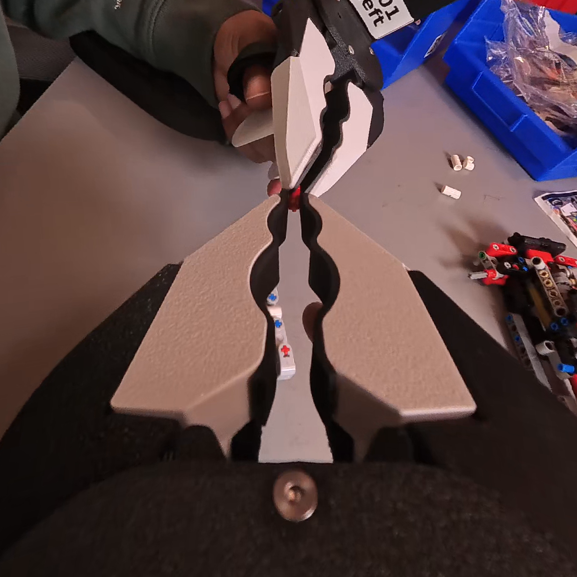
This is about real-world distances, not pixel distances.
<question>Report the point-to-point distance between pixel [250, 172] and pixel [436, 314]. Tell me briefly.</question>
<answer>Approximately 23.3 cm.</answer>
<question>Looking at this photo, what's the depth of pixel [436, 314]? Answer in a sentence.</question>
<answer>I'd estimate 8.3 cm.</answer>
<question>How far does pixel [284, 91] lie from the point of view of this shot? Tell me briefly.</question>
<answer>Around 15.5 cm.</answer>
<question>Seen from the camera, which is farther off, pixel [250, 172] or pixel [71, 192]? Answer in a sentence.</question>
<answer>I'd go with pixel [250, 172].</answer>
